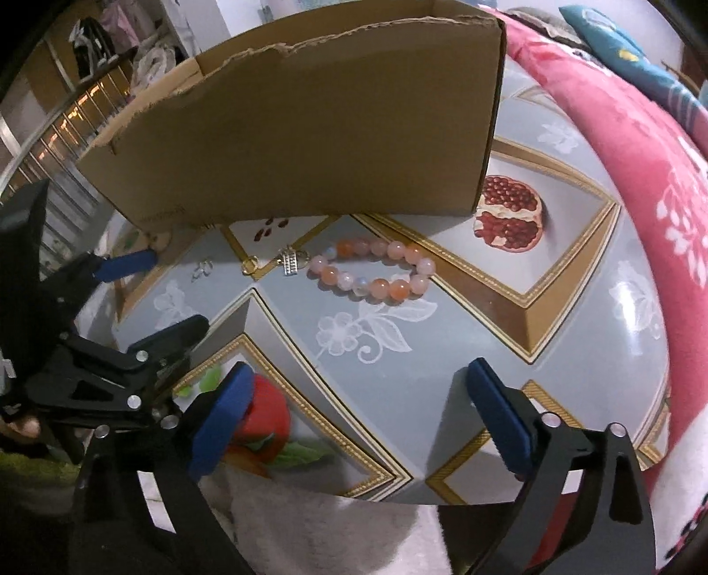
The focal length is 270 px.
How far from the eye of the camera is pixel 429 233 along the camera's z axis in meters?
0.14

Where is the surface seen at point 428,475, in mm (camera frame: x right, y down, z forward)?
(27, 76, 89)

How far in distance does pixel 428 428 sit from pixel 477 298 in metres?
0.06

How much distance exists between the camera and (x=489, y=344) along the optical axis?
4.26 inches

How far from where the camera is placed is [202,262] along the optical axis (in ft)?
0.53

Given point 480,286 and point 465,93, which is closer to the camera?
point 465,93

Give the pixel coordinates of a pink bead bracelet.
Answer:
[370,271]

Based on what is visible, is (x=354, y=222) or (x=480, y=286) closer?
(x=480, y=286)

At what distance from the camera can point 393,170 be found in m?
0.12

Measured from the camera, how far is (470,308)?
11.8 centimetres

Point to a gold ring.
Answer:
(249,265)

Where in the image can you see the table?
[442, 345]

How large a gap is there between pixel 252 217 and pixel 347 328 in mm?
98

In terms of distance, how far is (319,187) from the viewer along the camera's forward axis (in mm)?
134

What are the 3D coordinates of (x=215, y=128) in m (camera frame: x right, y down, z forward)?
(-0.068, -0.075, 0.096)

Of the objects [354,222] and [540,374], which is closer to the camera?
[540,374]

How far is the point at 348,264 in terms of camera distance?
0.458 feet

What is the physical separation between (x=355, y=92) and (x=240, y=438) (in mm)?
154

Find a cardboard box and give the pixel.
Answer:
(309, 132)

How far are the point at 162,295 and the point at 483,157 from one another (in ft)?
0.71

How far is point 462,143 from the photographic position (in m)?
0.10

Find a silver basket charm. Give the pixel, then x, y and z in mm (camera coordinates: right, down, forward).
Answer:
[290, 261], at (-40, -16, 148)

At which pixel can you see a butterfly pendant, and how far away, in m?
(202,270), 0.159 m
